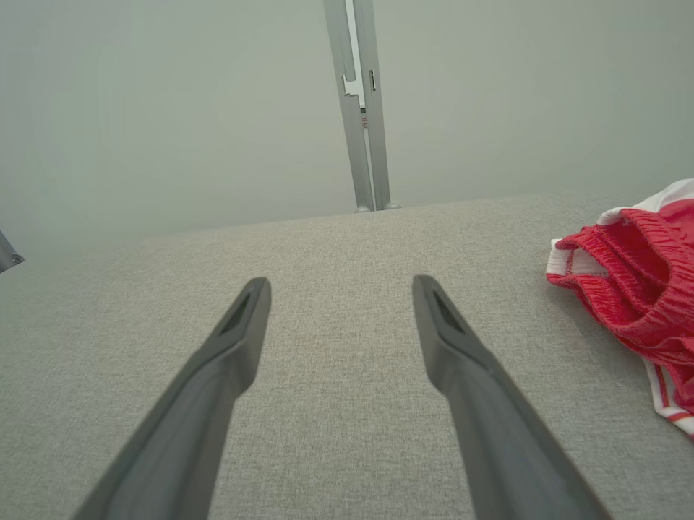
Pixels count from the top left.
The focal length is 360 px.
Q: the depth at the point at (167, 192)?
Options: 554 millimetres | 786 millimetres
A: 786 millimetres
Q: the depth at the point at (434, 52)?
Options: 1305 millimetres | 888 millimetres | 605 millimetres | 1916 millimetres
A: 605 millimetres
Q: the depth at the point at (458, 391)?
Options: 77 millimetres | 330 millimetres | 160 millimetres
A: 77 millimetres
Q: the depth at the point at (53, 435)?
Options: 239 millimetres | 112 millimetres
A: 239 millimetres
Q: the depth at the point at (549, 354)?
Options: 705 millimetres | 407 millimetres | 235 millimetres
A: 235 millimetres
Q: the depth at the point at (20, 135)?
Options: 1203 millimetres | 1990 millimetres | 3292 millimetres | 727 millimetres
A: 727 millimetres
